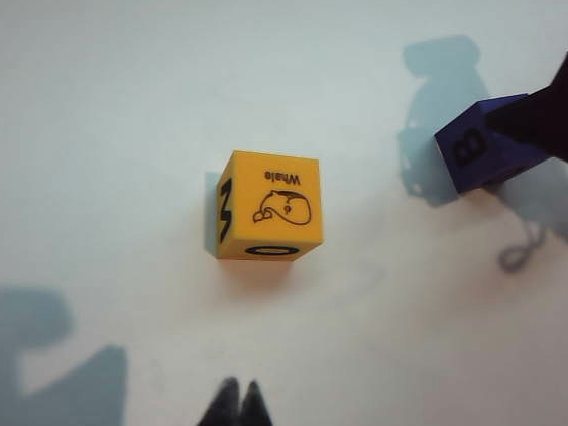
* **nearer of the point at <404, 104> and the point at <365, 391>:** The point at <365, 391>
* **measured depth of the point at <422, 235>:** 335 millimeters
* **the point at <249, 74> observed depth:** 331 millimeters
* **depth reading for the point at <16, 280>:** 243 millimeters
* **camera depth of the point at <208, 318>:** 268 millimeters
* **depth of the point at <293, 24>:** 359 millimeters
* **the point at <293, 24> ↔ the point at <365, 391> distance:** 271 millimeters
